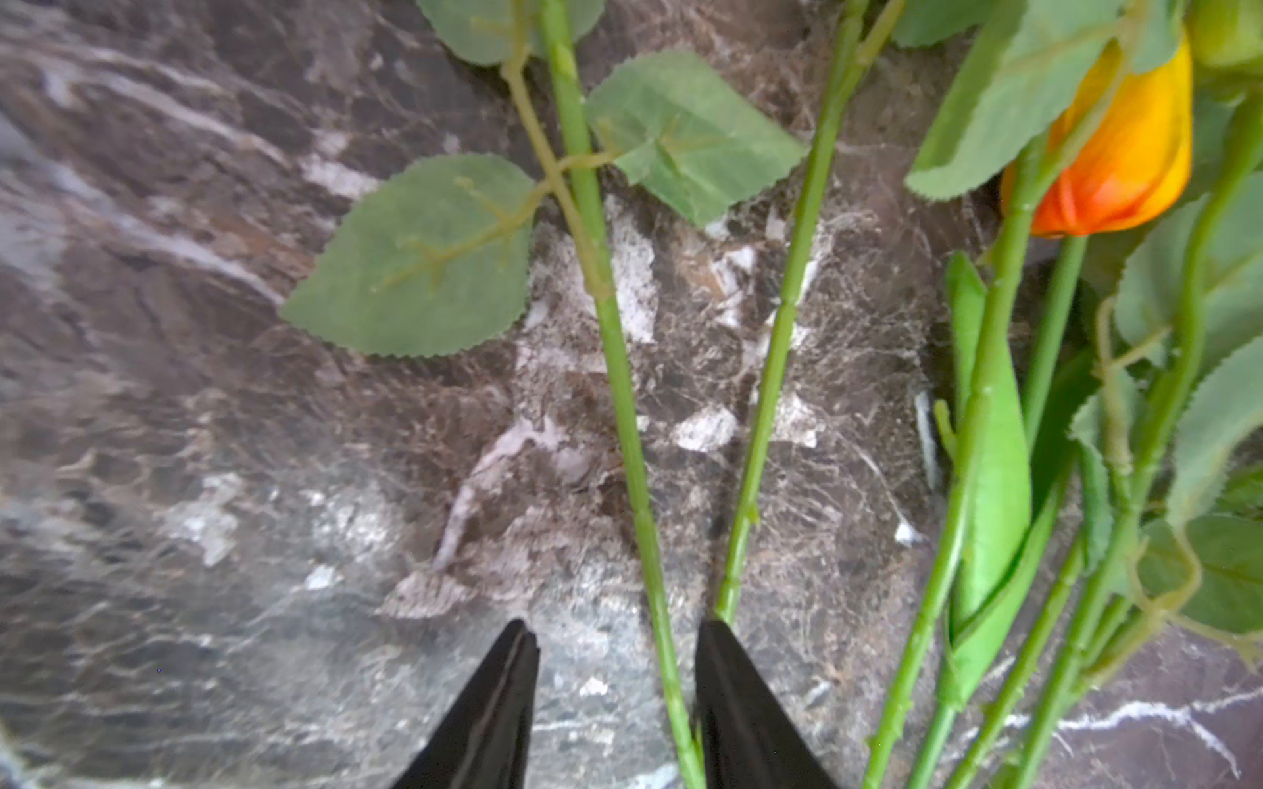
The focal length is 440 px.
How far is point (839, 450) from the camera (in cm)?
12.8
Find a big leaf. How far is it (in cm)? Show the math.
Pixel: (449, 204)
Edge pixels: (326, 247), (528, 260)
Size in the image = √((528 − 326)² + (260 − 247)²) = 202 px
Real size ≈ 3.8 cm
Distance = focal length × real size ÷ size in the image = 440 × 3.8 ÷ 202 = 8.3 cm
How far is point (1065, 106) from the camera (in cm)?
8.5
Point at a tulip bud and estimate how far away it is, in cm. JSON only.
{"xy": [1125, 179], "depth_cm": 9.7}
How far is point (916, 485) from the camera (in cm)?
13.7
